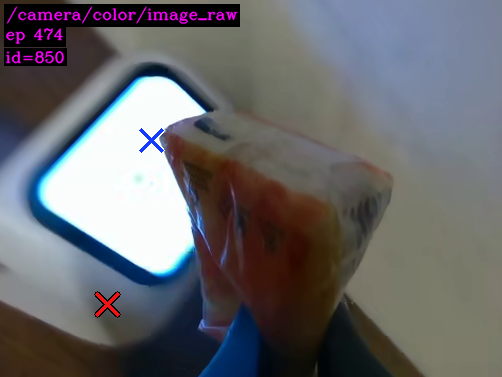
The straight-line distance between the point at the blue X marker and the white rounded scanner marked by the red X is 7 centimeters.
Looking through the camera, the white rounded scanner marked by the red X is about 13 centimeters away.
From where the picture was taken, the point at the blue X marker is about 15 centimeters away.
